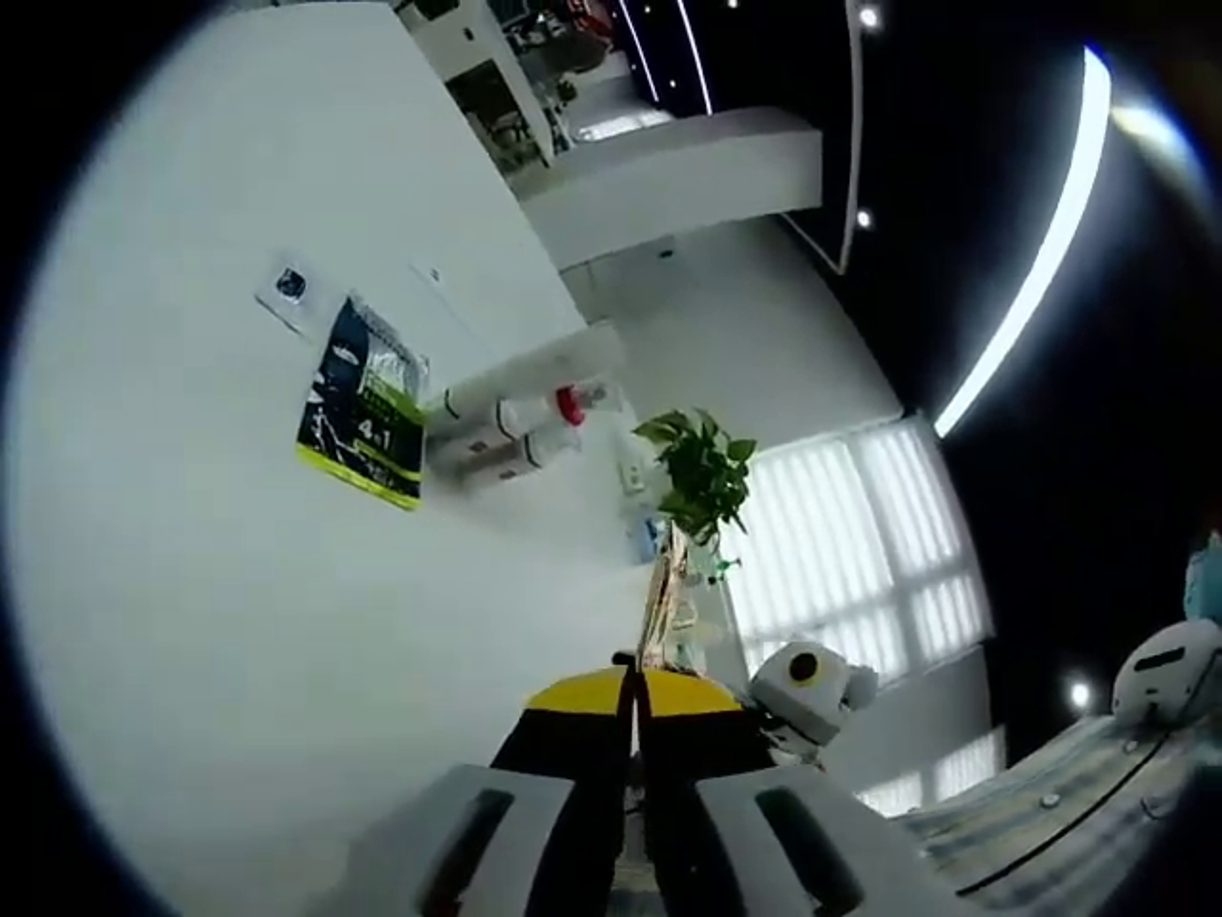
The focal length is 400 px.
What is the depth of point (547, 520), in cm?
52.9
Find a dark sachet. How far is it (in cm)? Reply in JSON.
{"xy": [367, 407], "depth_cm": 25.1}
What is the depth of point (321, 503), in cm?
19.3
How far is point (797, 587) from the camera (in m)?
2.173
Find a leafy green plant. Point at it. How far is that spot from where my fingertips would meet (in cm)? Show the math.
Where the fingertips would meet: at (620, 636), depth ≈ 12.4 cm
Leafy green plant: at (699, 472), depth ≈ 103.6 cm
Forward = object depth - fingertip depth = 103.6 - 12.4 = 91.2 cm
Right of the fingertips ≈ 18.8 cm
Down from the fingertips ≈ -7.2 cm
Straight-line distance = √(forward² + right² + down²) = √(91.2² + 18.8² + (-7.2)²) = 93.4 cm
